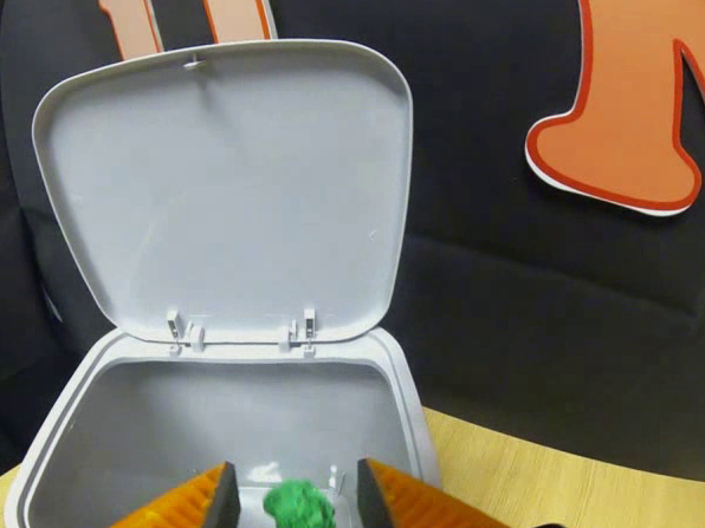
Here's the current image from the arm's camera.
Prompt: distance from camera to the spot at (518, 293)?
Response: about 43.6cm

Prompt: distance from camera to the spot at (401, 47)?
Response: about 31.7cm

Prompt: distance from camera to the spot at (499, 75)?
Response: about 32.5cm

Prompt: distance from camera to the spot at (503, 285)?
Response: about 43.1cm

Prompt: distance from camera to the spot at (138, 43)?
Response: about 27.0cm

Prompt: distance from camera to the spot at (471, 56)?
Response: about 31.9cm

